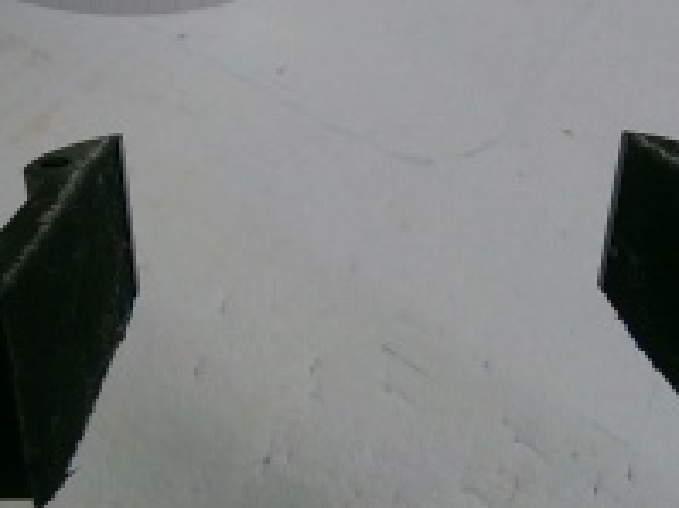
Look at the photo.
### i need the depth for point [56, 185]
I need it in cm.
9.2 cm

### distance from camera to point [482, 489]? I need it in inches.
6.7 in

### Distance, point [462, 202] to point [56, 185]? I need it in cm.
15.3 cm

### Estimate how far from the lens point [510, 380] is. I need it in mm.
190 mm

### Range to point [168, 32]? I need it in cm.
25.5 cm

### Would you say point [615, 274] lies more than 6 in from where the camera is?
no

